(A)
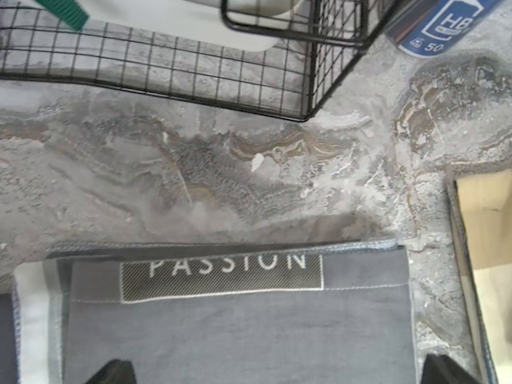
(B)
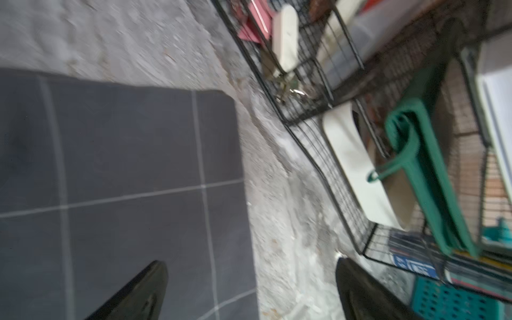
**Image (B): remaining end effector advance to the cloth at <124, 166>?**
0.061m

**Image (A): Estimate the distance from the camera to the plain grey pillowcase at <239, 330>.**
0.202m

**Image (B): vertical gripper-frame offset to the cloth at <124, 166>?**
0.023m up

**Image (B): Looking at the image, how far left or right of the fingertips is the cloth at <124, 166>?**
0.099m to the left

